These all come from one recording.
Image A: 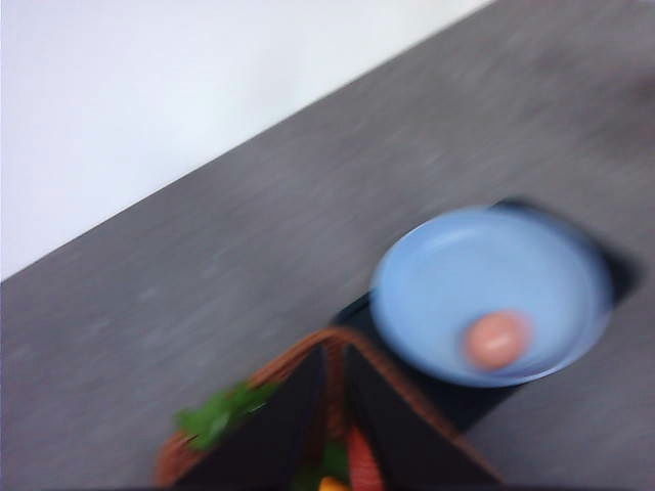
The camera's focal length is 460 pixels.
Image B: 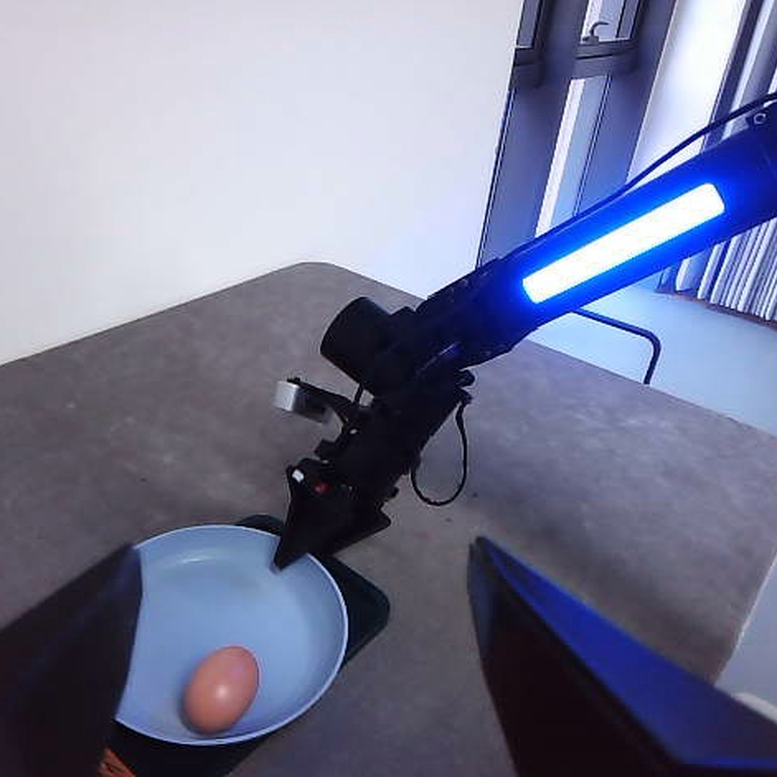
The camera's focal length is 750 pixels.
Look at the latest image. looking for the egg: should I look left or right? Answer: left
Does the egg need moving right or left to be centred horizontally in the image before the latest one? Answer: left
